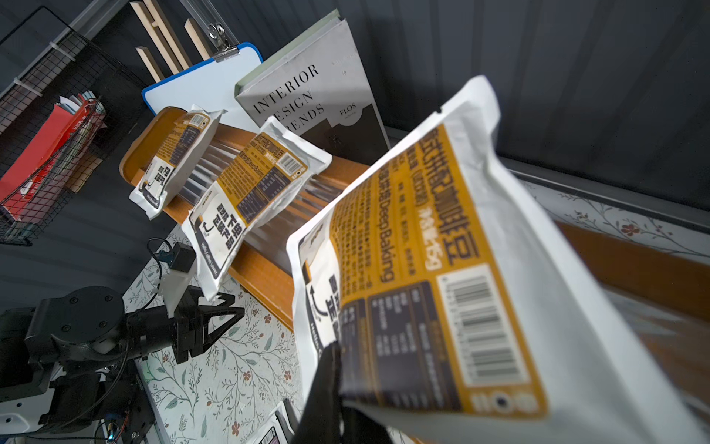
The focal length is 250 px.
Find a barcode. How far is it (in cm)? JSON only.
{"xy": [484, 338], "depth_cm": 5.6}
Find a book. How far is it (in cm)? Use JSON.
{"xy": [309, 87], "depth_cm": 34.4}
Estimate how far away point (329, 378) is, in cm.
6.9
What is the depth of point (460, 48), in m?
0.345
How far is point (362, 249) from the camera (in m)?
0.091
